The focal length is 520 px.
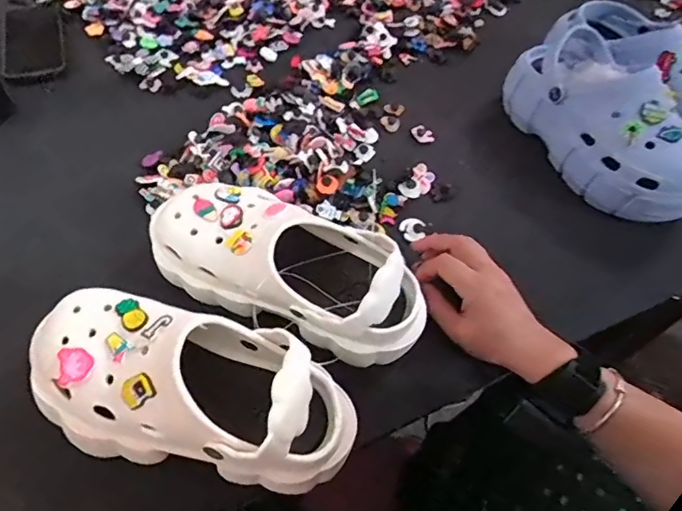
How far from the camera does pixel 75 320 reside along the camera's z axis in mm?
402

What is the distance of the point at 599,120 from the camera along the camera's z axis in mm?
567

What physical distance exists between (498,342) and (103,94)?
22.60 inches

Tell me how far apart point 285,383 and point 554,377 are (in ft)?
0.814

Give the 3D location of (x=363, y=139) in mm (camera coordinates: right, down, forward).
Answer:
(27, -141, 633)

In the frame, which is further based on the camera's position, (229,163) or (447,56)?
(447,56)

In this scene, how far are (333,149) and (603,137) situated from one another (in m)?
0.290

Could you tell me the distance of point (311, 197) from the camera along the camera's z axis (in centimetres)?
55.5

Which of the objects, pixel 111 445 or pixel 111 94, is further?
pixel 111 94

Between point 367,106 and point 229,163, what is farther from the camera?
point 367,106

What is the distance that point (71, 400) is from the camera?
386 millimetres

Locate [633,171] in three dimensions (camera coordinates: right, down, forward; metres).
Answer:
(0.300, -0.087, 0.545)

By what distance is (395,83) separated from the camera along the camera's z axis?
703 millimetres

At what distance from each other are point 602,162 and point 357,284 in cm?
31.0

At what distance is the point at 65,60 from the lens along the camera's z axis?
68.6cm

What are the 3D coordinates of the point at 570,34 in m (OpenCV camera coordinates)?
(0.277, -0.268, 0.638)

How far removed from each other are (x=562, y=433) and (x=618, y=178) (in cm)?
27.0

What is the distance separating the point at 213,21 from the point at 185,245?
1.402 ft

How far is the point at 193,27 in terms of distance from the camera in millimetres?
725

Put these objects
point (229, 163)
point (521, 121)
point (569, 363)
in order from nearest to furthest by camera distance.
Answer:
point (569, 363) → point (229, 163) → point (521, 121)

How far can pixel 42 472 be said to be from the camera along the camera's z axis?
20.07 inches

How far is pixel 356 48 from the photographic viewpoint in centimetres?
71.8

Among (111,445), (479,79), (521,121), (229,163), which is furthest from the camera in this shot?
(479,79)
